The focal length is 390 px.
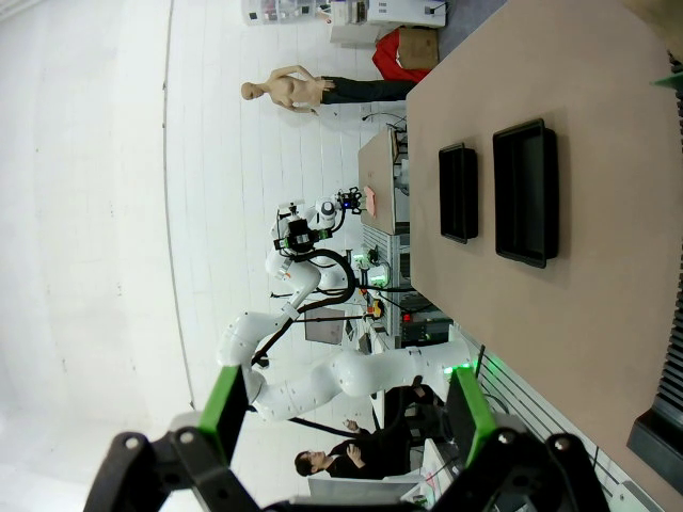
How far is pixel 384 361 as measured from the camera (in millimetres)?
1028

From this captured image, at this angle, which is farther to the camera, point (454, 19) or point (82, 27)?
point (82, 27)

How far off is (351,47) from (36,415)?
529.6 cm

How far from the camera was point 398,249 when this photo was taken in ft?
6.938

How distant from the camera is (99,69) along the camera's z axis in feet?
9.395

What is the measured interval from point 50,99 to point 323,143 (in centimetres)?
288.7

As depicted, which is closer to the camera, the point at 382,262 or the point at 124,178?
the point at 382,262

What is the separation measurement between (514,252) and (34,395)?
15.603 ft

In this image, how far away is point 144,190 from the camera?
3.164 m

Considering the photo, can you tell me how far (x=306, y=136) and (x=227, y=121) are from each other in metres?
0.757

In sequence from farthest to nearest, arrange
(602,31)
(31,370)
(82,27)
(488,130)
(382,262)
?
(31,370)
(82,27)
(382,262)
(488,130)
(602,31)

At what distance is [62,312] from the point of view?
3099 millimetres

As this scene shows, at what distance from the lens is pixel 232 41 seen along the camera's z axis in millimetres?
3145

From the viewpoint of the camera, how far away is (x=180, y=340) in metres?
3.442

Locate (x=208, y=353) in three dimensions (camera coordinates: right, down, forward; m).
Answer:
(-1.340, 0.867, 3.538)

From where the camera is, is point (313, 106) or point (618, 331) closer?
point (618, 331)

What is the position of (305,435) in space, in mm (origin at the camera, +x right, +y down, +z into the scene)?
(-424, 1808, 3792)

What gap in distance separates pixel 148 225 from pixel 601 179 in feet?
11.685

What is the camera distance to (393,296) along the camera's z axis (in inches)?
85.70

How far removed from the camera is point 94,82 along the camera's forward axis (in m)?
2.871

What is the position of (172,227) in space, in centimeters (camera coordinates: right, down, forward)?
(-159.2, -34.1, 328.4)

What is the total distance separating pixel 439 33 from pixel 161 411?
435.3 centimetres

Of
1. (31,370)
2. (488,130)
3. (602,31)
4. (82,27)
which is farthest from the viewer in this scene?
(31,370)
